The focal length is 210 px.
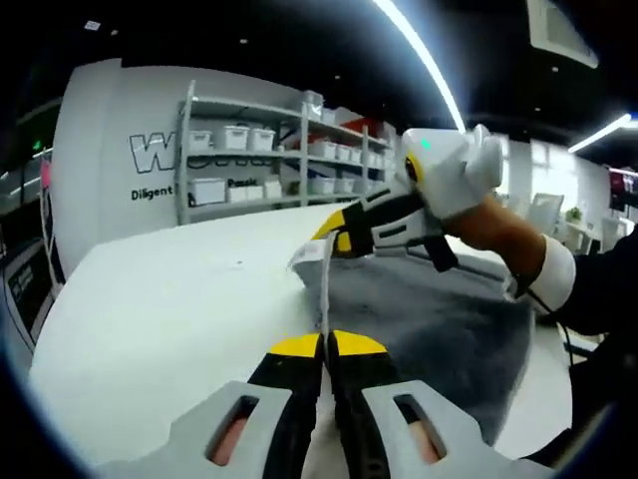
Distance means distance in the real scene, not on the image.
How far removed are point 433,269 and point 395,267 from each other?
0.077 metres

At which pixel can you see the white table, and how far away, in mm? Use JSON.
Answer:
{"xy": [169, 309], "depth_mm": 229}

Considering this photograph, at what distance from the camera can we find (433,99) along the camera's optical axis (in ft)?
10.690

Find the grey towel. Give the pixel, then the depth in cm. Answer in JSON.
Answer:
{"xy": [428, 314], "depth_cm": 23.6}

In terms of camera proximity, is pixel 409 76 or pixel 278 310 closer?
pixel 278 310

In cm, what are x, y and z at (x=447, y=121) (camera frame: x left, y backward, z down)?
(-323.7, -421.2, -308.6)

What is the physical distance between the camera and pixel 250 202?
2.353 m

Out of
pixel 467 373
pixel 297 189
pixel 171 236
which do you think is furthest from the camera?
pixel 297 189

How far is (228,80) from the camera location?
6.695 ft

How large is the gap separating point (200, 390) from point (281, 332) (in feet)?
0.368

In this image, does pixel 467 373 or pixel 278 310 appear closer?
pixel 467 373

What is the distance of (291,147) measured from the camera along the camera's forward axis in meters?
3.052

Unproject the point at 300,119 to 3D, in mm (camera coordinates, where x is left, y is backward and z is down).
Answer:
(300, -2511, -1609)

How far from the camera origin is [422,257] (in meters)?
0.430

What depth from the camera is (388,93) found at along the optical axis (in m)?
3.300

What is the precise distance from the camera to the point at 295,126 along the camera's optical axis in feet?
9.522

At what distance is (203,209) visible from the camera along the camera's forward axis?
189.2cm

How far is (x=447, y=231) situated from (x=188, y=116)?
2114mm

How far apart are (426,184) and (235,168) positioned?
2.820 m
